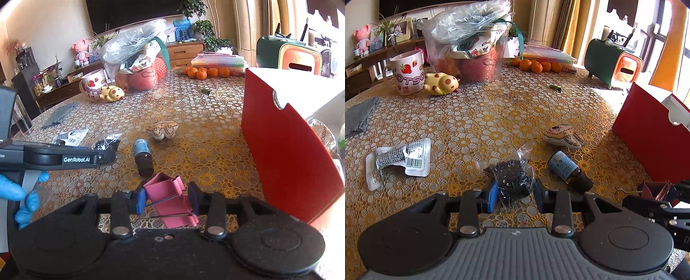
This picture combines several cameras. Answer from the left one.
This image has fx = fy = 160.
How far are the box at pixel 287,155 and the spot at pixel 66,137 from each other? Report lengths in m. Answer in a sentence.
The 3D distance between the box at pixel 287,155 and the spot at pixel 66,137 comes to 0.40 m.
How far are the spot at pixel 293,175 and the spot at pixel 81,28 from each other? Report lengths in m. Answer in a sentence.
The 3D distance between the spot at pixel 293,175 and the spot at pixel 81,28 comes to 2.45 m.
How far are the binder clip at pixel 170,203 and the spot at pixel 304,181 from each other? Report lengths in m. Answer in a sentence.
The 3D distance between the binder clip at pixel 170,203 and the spot at pixel 304,181 comes to 0.11 m.
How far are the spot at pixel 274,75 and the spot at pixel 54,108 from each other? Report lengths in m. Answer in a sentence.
The 3D distance between the spot at pixel 274,75 and the spot at pixel 54,108 comes to 0.80 m.
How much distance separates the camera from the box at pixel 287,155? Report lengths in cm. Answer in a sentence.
The box at pixel 287,155 appears at a camera distance of 12 cm.
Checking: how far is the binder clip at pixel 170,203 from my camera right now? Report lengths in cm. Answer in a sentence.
The camera sees the binder clip at pixel 170,203 at a depth of 12 cm.
